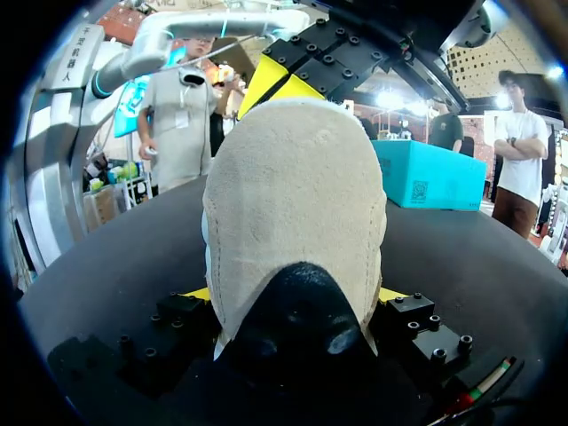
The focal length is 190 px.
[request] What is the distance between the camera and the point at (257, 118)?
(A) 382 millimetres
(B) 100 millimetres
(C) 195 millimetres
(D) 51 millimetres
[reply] D
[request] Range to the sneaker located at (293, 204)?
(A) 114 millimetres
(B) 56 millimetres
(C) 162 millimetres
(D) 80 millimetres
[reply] B
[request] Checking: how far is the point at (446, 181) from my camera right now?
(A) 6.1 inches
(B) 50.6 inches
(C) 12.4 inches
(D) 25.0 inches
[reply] C
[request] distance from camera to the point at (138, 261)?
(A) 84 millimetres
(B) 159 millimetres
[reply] B
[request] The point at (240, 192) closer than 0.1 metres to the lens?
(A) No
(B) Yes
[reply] B
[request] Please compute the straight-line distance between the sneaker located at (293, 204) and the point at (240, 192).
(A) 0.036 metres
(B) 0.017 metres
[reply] B
